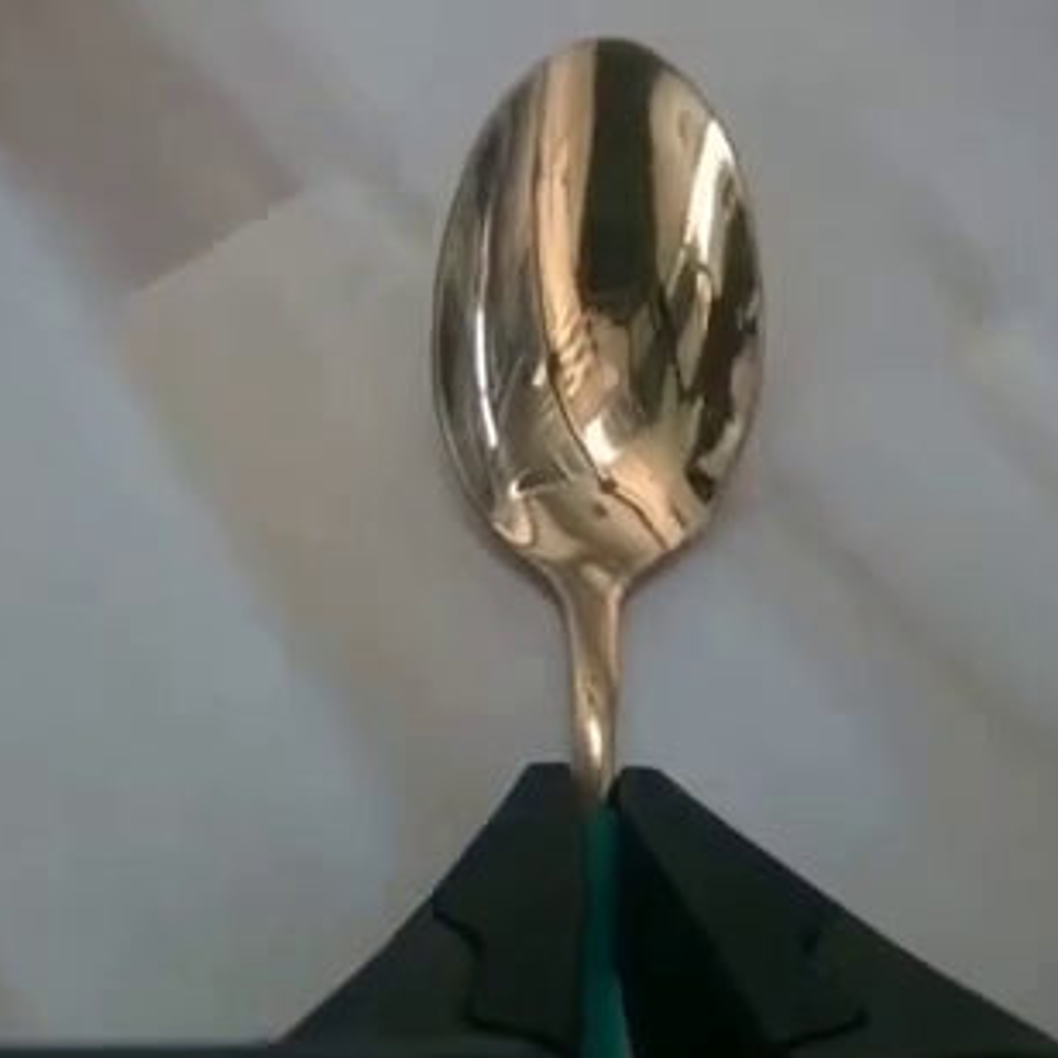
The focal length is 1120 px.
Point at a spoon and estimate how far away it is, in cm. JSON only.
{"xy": [599, 279], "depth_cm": 9.8}
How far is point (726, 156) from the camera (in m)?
0.102
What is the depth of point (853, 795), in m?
0.099
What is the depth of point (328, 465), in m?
0.112
